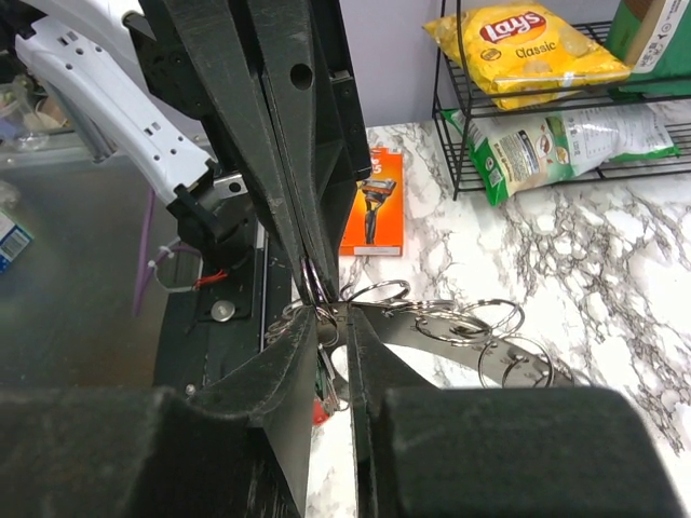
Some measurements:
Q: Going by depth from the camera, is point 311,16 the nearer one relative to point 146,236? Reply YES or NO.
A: YES
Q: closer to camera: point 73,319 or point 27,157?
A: point 73,319
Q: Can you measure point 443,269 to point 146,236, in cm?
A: 42.0 centimeters
